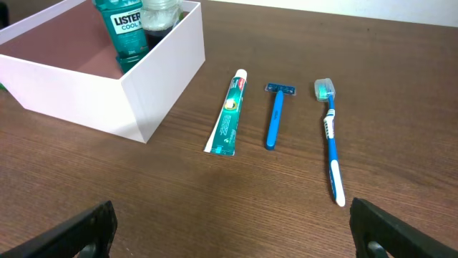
Which way, right or left, should you tell someone standing behind the camera and facing the same way to turn so the square white cardboard container near <122, 107> is straight ahead? left
If I flick the square white cardboard container near <122, 107> sideways toward whichever left-or-right border of the image is farthest, does it go left or right? right
